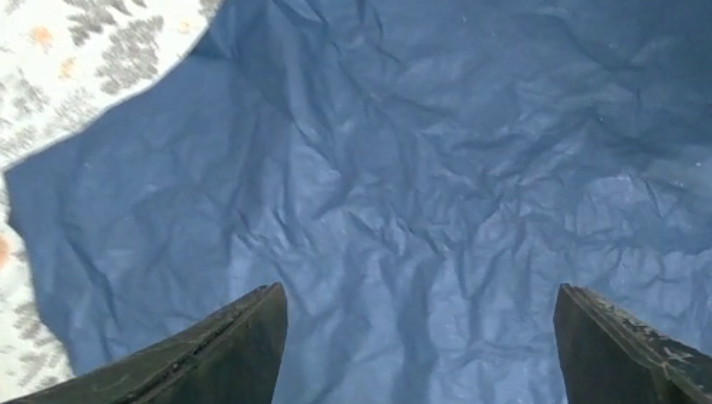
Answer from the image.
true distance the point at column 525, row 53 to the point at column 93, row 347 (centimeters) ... 35.3
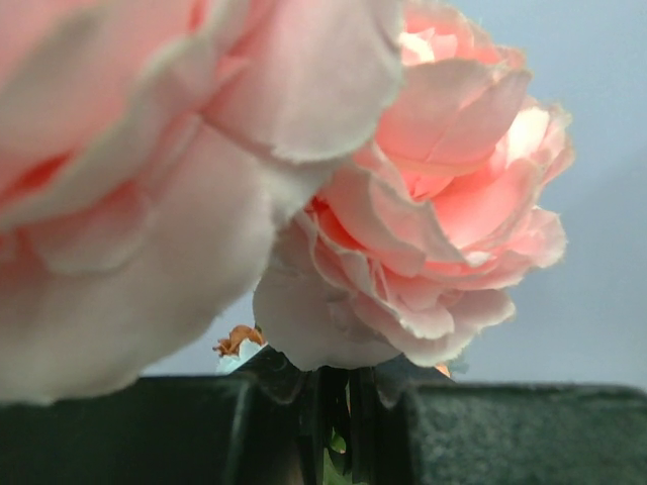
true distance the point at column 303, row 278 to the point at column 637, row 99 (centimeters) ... 70.0
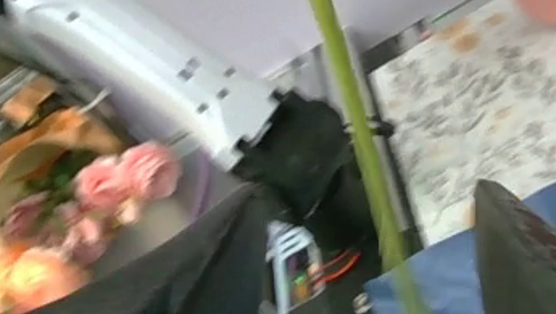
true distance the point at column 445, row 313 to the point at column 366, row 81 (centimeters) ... 32.2
